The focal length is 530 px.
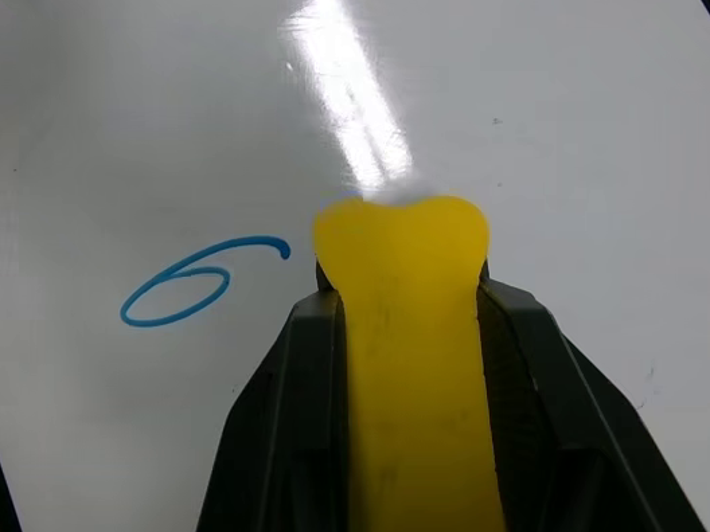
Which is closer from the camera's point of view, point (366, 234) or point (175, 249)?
point (366, 234)

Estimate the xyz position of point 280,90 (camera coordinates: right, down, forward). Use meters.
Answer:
(-0.018, -0.043, 0.128)

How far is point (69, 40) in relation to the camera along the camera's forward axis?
0.422 ft

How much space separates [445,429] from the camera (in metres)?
0.084

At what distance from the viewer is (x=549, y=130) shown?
12.8 centimetres

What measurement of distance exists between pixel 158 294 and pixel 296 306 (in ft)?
0.168

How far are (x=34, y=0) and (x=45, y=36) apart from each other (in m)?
0.010

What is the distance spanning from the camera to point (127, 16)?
0.129m

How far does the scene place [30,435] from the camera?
0.394 ft

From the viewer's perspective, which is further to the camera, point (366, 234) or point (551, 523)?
point (366, 234)

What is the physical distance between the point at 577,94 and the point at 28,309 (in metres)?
0.141

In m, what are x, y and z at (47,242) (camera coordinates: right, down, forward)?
(-0.073, -0.006, 0.124)

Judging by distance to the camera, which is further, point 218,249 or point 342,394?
point 218,249

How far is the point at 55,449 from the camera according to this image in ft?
0.394

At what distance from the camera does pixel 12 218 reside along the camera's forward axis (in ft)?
0.409

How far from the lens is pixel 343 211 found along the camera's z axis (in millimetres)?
99

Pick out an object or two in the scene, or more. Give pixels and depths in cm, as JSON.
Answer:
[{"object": "eraser", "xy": [402, 336], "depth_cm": 9.0}]

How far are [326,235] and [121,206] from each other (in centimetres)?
5.8
